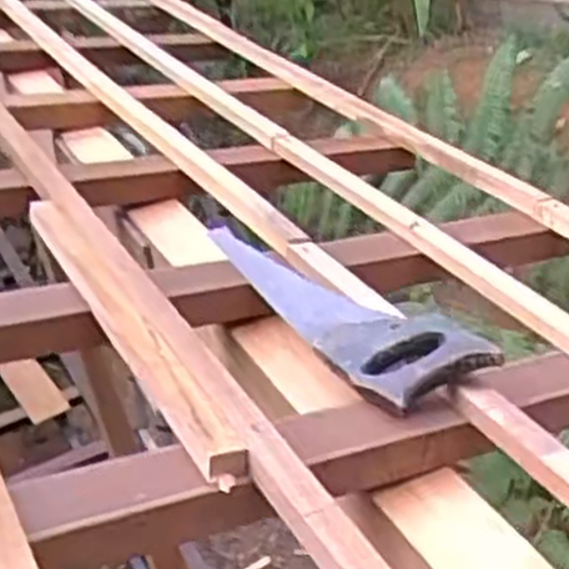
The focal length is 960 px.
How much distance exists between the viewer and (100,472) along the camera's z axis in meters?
0.738

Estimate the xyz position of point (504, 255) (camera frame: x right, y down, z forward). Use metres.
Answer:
(0.277, -0.037, 1.199)

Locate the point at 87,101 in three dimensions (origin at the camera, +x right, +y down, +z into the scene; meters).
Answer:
(-0.302, -0.282, 1.534)

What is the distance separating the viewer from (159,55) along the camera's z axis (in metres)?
1.729

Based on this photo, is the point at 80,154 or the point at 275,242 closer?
the point at 275,242

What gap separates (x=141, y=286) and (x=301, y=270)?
0.566 feet

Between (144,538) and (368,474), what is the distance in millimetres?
195

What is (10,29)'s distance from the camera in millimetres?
1907

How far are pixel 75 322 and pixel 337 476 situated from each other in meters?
0.314

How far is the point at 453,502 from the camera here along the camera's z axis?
0.820 m

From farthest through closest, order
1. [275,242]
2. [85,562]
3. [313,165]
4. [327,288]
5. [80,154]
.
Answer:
[80,154] > [313,165] > [275,242] > [327,288] > [85,562]

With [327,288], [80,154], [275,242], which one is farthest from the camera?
[80,154]

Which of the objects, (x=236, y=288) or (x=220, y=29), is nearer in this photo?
(x=236, y=288)

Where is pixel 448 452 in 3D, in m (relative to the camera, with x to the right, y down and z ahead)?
(0.143, 0.146, 0.827)

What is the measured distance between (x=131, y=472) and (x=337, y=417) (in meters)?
0.183

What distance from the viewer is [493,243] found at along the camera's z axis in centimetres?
118.3

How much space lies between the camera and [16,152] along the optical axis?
126.0cm

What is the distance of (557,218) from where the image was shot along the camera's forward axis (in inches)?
48.04

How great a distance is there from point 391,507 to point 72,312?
0.374 m

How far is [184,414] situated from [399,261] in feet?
1.415

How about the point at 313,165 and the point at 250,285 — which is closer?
the point at 250,285

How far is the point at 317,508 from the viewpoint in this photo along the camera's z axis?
669mm

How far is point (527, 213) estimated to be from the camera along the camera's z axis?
1.234m
